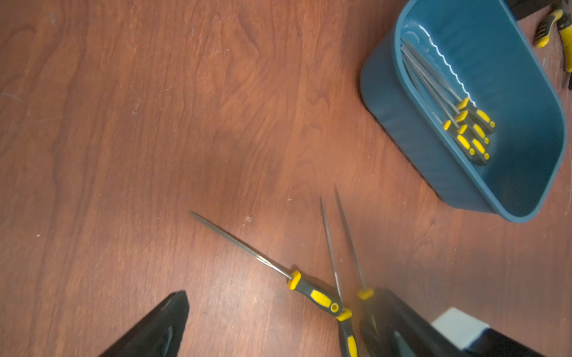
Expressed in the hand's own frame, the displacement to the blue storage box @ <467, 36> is 8.8 in to the right, 5.0 in up and 9.0 in forward.
